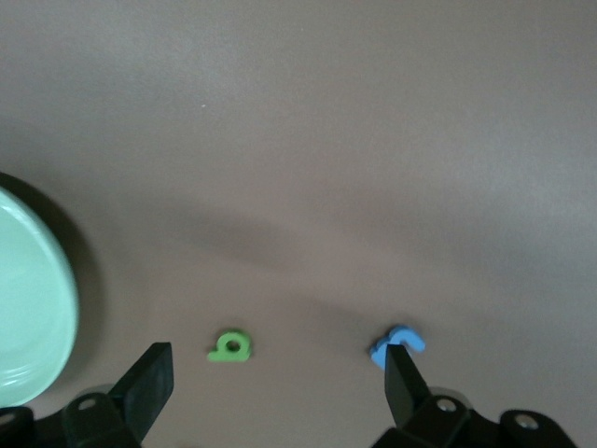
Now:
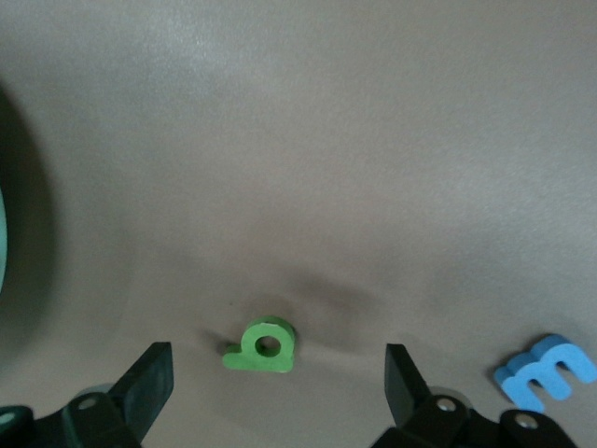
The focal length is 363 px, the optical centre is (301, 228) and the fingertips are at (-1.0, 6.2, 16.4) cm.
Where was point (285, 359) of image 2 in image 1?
[244, 352]
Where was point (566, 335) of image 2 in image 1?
[406, 324]
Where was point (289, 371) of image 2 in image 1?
[247, 360]
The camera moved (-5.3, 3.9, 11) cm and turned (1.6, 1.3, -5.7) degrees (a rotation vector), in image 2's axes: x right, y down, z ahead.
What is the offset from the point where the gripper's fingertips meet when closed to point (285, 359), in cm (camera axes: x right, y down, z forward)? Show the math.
Match in image 1: (244, 352)
Lens distortion: small
With the camera's turn undone = (244, 352) rotated by (-1.6, -1.3, 5.7) degrees = (222, 357)
Parallax in x = 222 - 285 = -63 px
Pixels from centre = 222 - 301 = -79 px
Depth = (focal length * move right - pixels from centre * move ahead) / parallax = (363 * (-5.3) - (-79) * 11) / (-63) = (-1923.9 - (-869)) / (-63) = -1054.9 / (-63) = 16.7 cm
Right of the camera = (x - centre x) * depth / focal length = (285 - 301) * 16.7 / 363 = -0.7 cm
Down from the camera = (y - centre y) * depth / focal length = (359 - 228) * 16.7 / 363 = 6.0 cm
From the fingertips = (right, down, depth) - fingertips = (-0.7, 6.0, 16.7) - (-1.0, 6.2, 16.4) = (0.3, -0.2, 0.3) cm
Would closing now pinch that exact spot? yes
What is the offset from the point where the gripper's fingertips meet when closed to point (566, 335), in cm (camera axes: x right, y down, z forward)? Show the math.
Match in image 1: (406, 324)
Lens distortion: small
With the camera's turn undone = (406, 324) rotated by (-1.6, -1.3, 5.7) degrees = (387, 344)
Parallax in x = 387 - 566 = -179 px
Pixels from centre = 387 - 301 = 86 px
Depth = (focal length * move right - pixels from centre * move ahead) / parallax = (363 * (-5.3) - 86 * 11) / (-179) = (-1923.9 - 946) / (-179) = -2869.9 / (-179) = 16.0 cm
Right of the camera = (x - centre x) * depth / focal length = (566 - 301) * 16.0 / 363 = 11.7 cm
Down from the camera = (y - centre y) * depth / focal length = (335 - 228) * 16.0 / 363 = 4.7 cm
From the fingertips = (right, down, depth) - fingertips = (11.7, 4.7, 16.0) - (-1.0, 6.2, 16.4) = (12.7, -1.5, -0.4) cm
Would closing now pinch that exact spot? no
